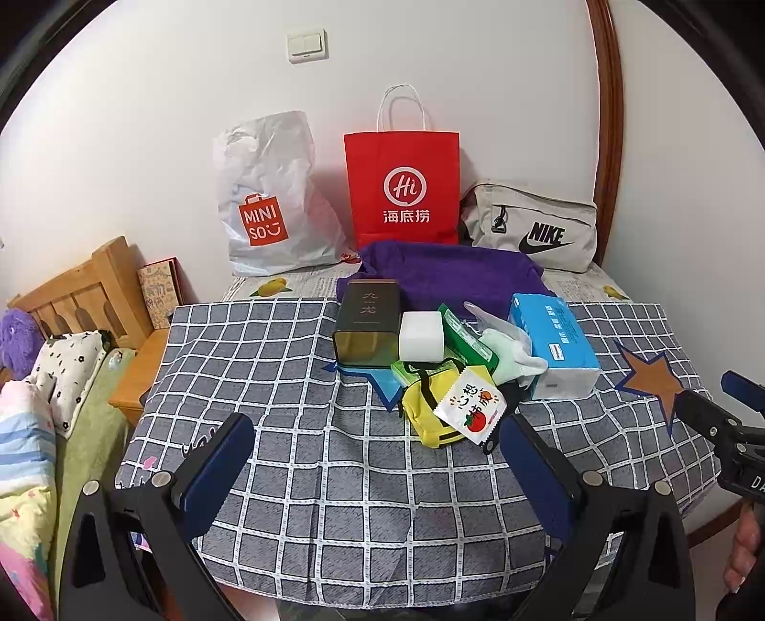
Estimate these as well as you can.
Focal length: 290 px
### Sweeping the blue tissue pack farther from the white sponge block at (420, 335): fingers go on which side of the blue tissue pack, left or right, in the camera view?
Left

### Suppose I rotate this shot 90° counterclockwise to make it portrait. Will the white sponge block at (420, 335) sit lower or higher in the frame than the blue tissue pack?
Lower

